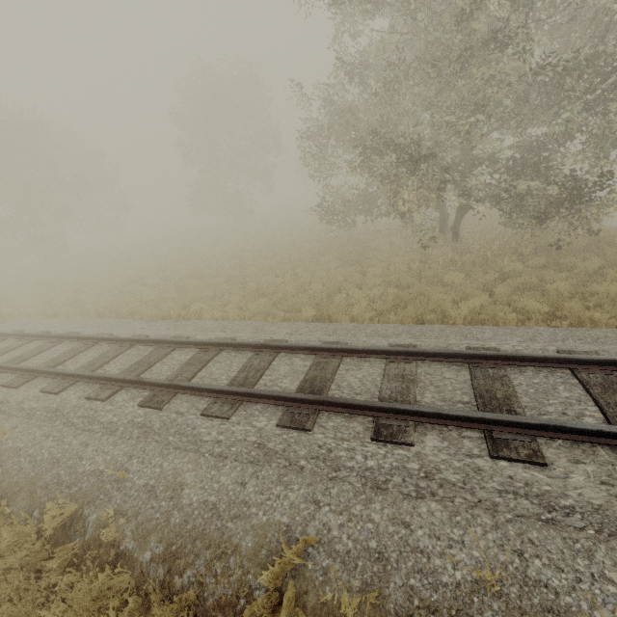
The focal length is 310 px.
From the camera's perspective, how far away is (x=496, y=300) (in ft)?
28.5

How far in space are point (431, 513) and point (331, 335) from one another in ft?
14.3

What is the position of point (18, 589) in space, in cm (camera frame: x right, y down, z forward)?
(-335, 325, 357)

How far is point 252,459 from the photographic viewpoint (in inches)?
169

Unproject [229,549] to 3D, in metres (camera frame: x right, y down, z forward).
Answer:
(-0.85, 2.62, 3.34)

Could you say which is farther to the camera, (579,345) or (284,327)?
(284,327)

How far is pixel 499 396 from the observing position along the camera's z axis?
14.6 ft

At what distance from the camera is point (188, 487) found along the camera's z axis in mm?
4055

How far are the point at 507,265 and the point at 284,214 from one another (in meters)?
30.5

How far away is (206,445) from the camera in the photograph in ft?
15.1

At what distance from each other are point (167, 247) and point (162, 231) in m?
16.2

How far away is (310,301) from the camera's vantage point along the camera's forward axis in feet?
32.9

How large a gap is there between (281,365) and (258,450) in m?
2.01

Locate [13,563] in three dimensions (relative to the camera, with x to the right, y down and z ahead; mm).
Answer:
(-3487, 3019, 3652)

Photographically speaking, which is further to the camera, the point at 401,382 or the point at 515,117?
the point at 515,117

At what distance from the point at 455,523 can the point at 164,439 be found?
4157 millimetres

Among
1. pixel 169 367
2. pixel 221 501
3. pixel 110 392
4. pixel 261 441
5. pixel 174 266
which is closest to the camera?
pixel 221 501

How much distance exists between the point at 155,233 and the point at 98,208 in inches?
277

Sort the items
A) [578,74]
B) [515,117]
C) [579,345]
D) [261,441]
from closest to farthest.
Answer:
[261,441], [579,345], [578,74], [515,117]

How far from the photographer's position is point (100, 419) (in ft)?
18.0

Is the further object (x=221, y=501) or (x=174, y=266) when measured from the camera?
(x=174, y=266)

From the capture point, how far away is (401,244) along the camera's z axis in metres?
15.7

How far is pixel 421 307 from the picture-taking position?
8547mm
